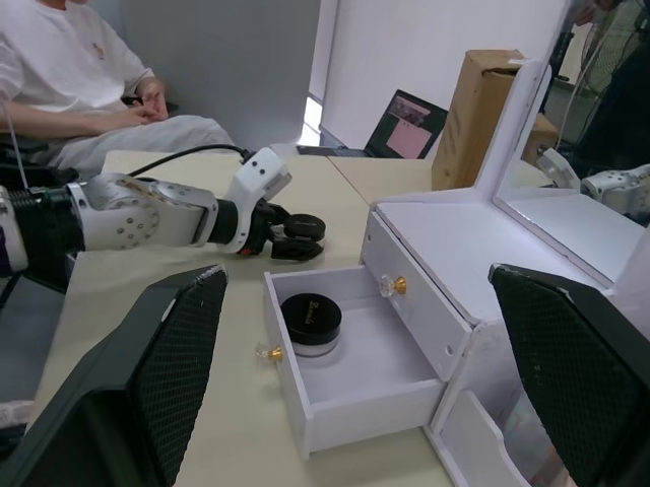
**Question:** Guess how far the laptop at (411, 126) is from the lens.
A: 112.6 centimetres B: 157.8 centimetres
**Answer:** A

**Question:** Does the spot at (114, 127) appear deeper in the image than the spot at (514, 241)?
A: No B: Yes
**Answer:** B

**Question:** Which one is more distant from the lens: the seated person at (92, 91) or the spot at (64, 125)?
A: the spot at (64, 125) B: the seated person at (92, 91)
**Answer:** B

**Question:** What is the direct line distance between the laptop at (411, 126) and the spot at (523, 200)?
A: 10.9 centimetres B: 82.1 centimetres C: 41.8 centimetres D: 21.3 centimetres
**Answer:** B

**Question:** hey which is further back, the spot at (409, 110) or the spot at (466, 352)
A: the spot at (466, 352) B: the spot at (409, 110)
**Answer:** B

